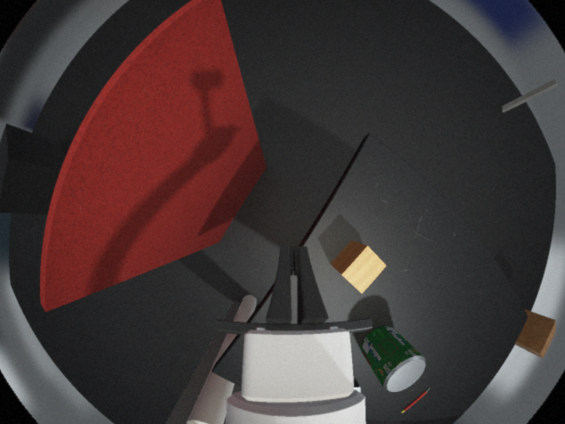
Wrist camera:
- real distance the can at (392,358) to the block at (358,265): 15.7 centimeters
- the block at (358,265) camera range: 23.2 centimeters
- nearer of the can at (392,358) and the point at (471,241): The can at (392,358)
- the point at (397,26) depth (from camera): 126.2 centimeters
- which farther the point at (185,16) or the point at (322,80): The point at (322,80)
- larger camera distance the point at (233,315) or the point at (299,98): The point at (299,98)
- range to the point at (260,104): 121.6 centimeters
